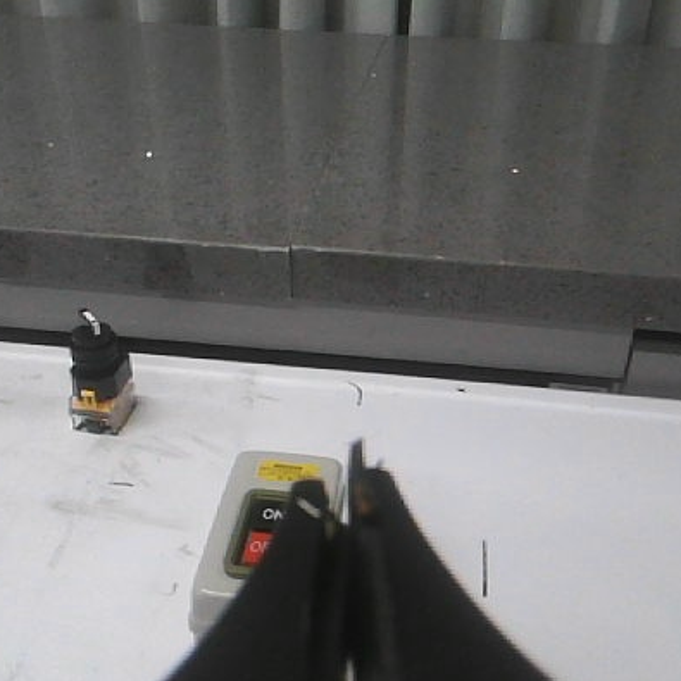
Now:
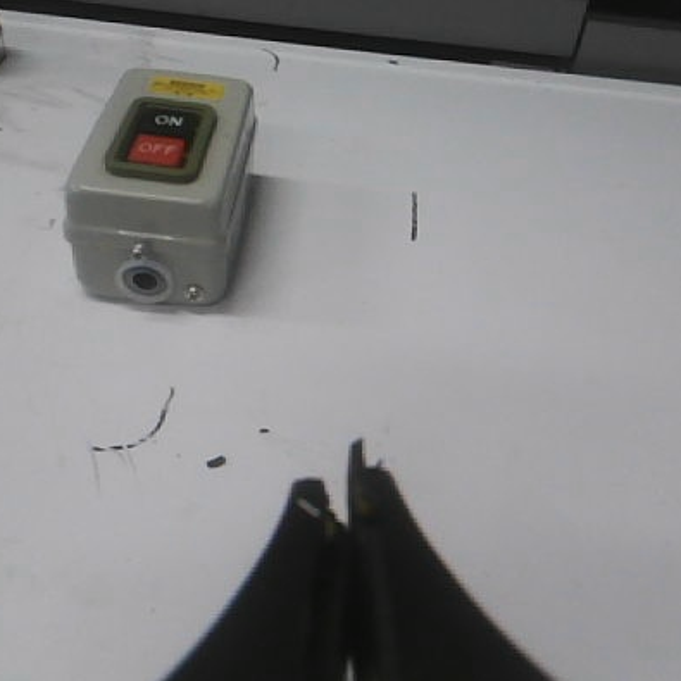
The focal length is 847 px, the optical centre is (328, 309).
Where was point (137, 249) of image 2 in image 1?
hidden
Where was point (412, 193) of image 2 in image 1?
[482, 542]
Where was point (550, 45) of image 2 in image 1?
[602, 370]
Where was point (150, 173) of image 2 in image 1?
hidden
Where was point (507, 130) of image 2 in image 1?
[567, 463]
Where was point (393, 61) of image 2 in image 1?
[462, 388]
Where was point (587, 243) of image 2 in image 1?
[644, 595]
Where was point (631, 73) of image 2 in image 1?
[680, 392]
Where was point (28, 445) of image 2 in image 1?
out of view
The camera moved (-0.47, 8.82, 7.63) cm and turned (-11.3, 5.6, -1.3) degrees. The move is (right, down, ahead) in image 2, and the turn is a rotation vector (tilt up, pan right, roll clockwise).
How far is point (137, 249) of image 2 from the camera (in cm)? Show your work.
Match in image 1: hidden, so can't triangulate
Estimated depth ≈ 30.4 cm
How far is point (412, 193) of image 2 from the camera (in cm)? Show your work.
Match in image 1: (482, 542)
Lens distortion: small
Without the rotation = (482, 542) rotated by (11.3, -5.6, 1.3) degrees = (391, 370)
Shift in y = 370 − 193 = 177 px
Pixels from centre = 370 − 309 = 61 px
Depth = (focal length × move down − pixels from centre × move ahead) ÷ shift = (847 × 8.82 − 61 × 7.63) ÷ 177 = (7470.54 − 465.43) ÷ 177 = 7005.11 ÷ 177 = 39.6 cm
